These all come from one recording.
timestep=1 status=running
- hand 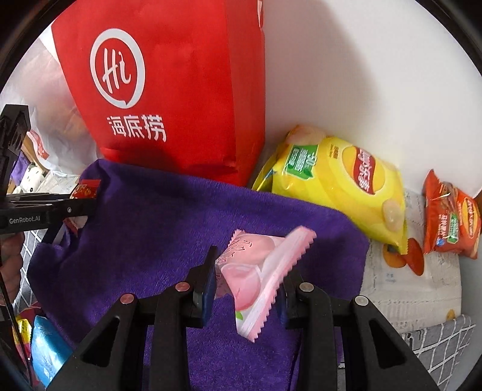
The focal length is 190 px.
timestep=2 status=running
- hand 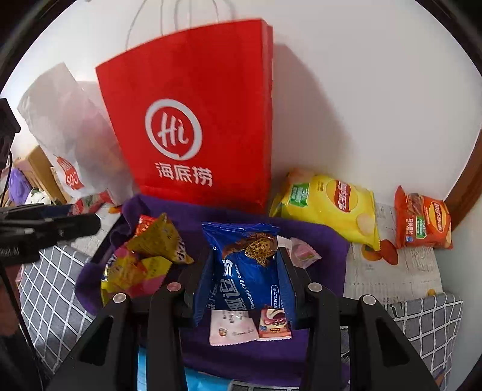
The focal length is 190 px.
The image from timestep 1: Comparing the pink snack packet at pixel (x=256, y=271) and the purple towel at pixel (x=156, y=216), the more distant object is the purple towel.
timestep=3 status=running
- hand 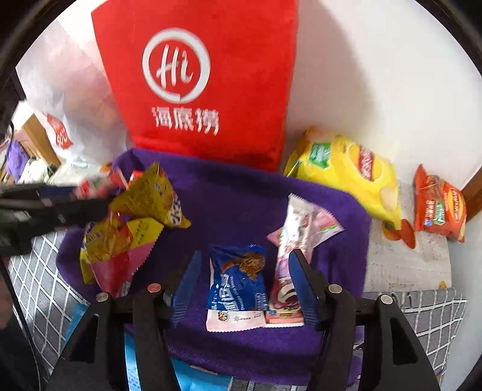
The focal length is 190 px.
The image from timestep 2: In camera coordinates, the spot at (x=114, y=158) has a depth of 271 millimeters.
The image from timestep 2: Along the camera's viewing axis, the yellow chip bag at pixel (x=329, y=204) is 260 millimeters out.
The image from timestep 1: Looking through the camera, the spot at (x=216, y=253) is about 108 millimeters away.
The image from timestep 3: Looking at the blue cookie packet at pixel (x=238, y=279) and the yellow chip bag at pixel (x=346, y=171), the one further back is the yellow chip bag.
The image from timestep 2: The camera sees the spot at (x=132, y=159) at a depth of 253 millimeters.
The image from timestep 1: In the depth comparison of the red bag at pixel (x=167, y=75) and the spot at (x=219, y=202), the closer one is the red bag at pixel (x=167, y=75).
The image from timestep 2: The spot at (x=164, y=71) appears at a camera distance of 140 millimeters.
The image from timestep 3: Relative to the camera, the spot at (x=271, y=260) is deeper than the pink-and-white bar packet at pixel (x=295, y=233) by 27 millimeters.
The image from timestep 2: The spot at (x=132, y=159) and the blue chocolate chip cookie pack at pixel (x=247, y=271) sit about 259 millimeters from each other.
